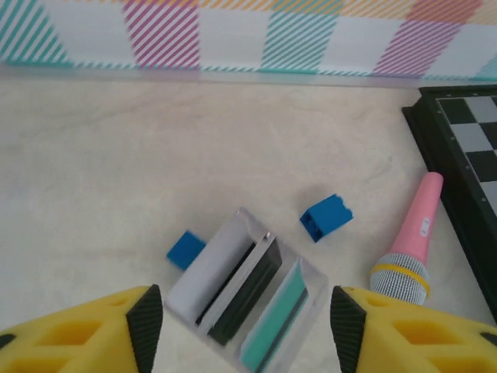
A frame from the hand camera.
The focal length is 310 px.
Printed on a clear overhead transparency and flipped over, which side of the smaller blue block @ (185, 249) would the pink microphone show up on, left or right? Left
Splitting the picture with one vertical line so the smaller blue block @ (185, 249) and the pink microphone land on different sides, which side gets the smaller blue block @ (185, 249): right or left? Left
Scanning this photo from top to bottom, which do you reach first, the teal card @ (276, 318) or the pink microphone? The pink microphone
